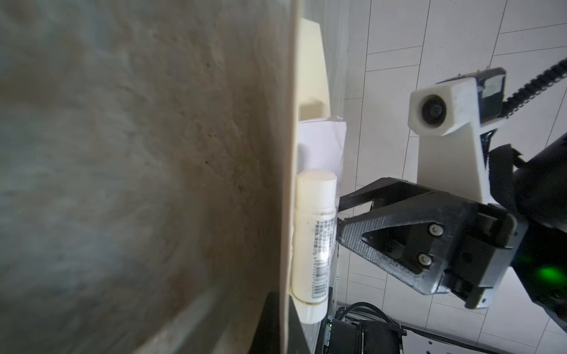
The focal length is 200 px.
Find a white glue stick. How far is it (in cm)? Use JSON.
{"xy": [316, 185], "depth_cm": 9.2}
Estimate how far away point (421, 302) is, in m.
0.669
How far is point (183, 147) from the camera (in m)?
0.060
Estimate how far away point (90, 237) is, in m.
0.042
